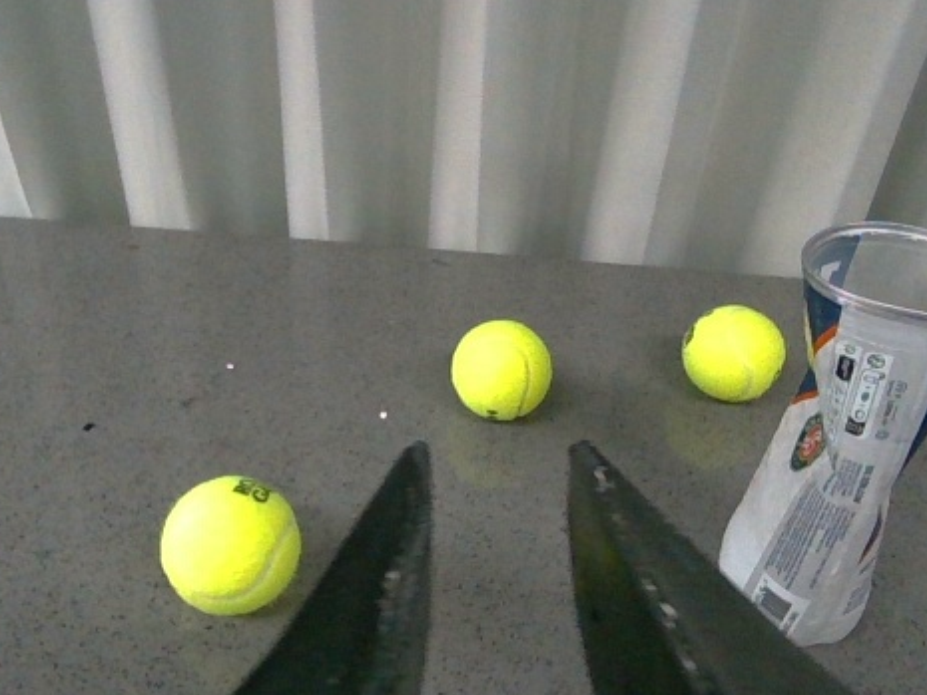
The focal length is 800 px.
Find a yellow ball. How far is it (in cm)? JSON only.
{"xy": [232, 536], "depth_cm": 36.5}
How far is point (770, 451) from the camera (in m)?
0.40
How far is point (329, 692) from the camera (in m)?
0.06
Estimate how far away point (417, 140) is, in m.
0.71
